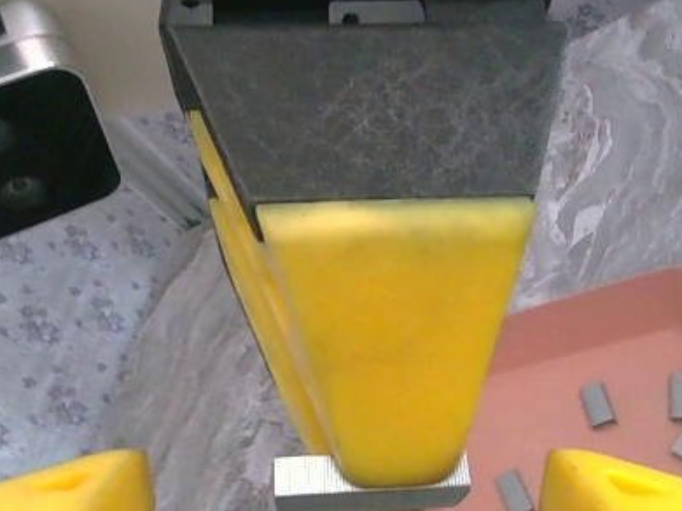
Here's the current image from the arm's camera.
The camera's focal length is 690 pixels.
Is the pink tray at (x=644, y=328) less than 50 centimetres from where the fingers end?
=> Yes
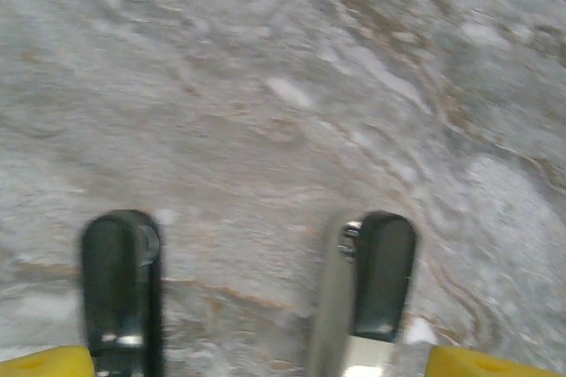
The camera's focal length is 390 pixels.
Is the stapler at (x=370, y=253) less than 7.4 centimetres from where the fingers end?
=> No
